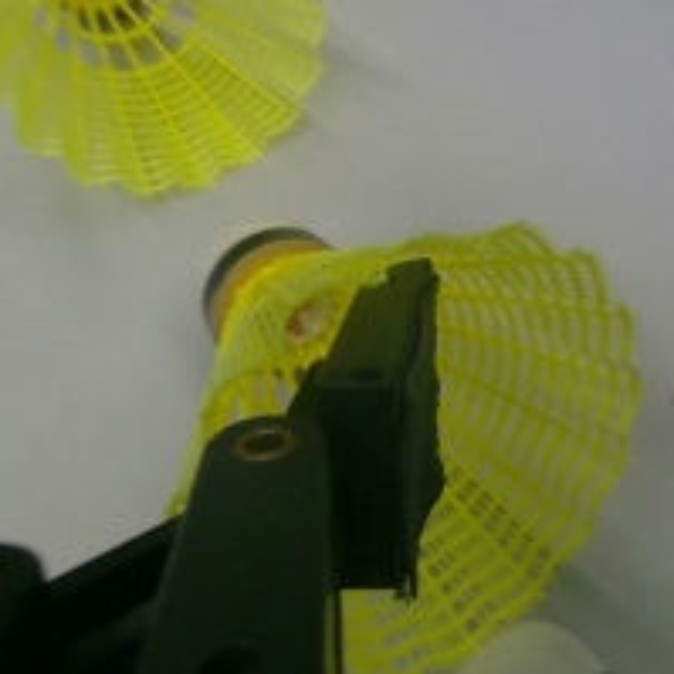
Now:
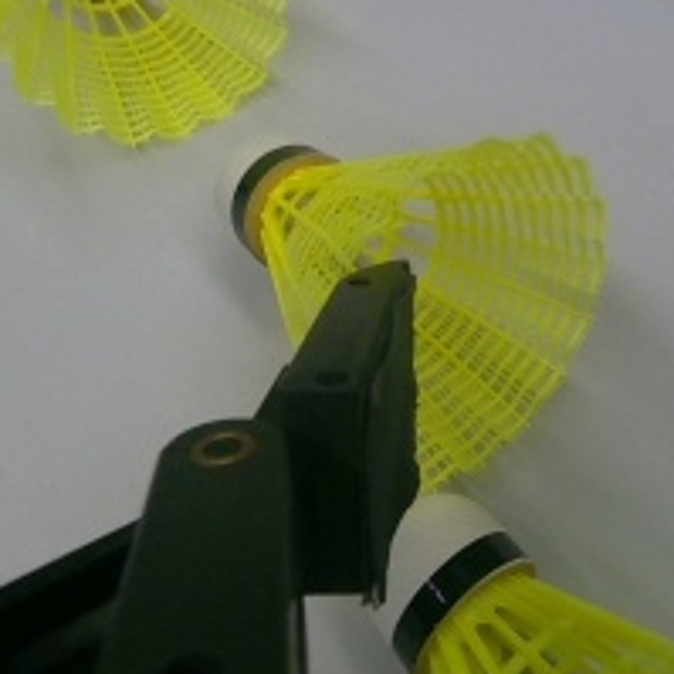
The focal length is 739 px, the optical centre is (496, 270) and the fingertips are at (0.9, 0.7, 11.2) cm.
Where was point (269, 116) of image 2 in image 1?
[301, 161]
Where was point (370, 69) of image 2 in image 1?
[411, 106]
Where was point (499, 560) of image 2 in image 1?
out of view
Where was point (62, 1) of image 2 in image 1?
[69, 32]
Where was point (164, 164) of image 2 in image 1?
[184, 216]
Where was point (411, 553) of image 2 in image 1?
out of view
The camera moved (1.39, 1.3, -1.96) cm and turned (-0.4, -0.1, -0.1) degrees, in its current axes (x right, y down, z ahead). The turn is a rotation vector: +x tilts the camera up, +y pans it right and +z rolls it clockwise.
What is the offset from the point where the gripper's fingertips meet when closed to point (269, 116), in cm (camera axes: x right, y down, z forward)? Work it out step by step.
Match in image 1: (301, 161)
Lens distortion: small
Without the rotation = (301, 161) rotated by (0.4, 0.1, 0.1) degrees = (302, 155)
Disparity in y = 155 - 116 = 39 px
Pixels from centre = 155 - 270 = -115 px
Depth = (focal length * move down - pixels from centre * move ahead) / disparity = (739 * 1.3 - (-115) * (-1.96)) / 39 = (960.7 - 225.4) / 39 = 735.3 / 39 = 18.9 cm
Right of the camera = (x - centre x) * depth / focal length = (269 - 496) * 18.9 / 739 = -5.8 cm
Down from the camera = (y - centre y) * depth / focal length = (116 - 270) * 18.9 / 739 = -3.9 cm
From the fingertips = (right, down, depth) - fingertips = (-5.8, -3.9, 18.9) - (0.9, 0.7, 11.2) = (-6.7, -4.6, 7.7) cm
Between the fingers? no
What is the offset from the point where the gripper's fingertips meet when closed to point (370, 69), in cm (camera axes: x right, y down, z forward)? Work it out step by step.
Match in image 1: (411, 106)
Lens distortion: small
Without the rotation = (411, 106) rotated by (0.4, 0.1, 0.1) degrees = (412, 100)
Disparity in x = 412 - 370 = 42 px
Pixels from centre = 412 - 496 = -84 px
Depth = (focal length * move right - pixels from centre * move ahead) / disparity = (739 * 1.39 - (-84) * (-1.96)) / 42 = (1027.21 - 164.64) / 42 = 862.57 / 42 = 20.5 cm
Right of the camera = (x - centre x) * depth / focal length = (370 - 496) * 20.5 / 739 = -3.5 cm
Down from the camera = (y - centre y) * depth / focal length = (69 - 270) * 20.5 / 739 = -5.6 cm
From the fingertips = (right, down, depth) - fingertips = (-3.5, -5.6, 20.5) - (0.9, 0.7, 11.2) = (-4.4, -6.3, 9.3) cm
Between the fingers? no
